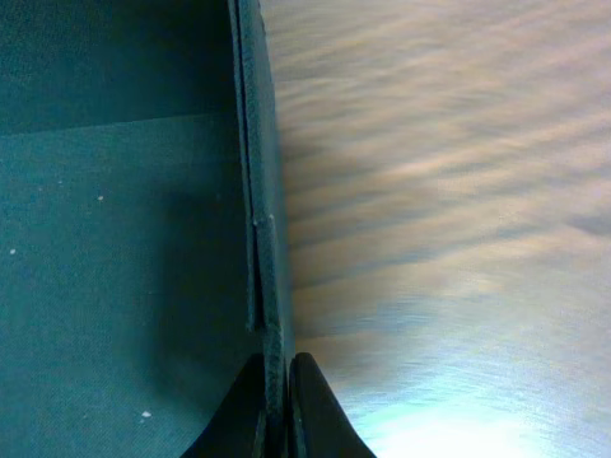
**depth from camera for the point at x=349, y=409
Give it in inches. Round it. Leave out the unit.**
6

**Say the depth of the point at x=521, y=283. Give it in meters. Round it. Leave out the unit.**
0.15

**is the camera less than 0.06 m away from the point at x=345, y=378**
No

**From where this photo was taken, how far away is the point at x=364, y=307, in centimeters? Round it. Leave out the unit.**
15

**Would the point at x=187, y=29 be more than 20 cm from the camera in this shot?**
No

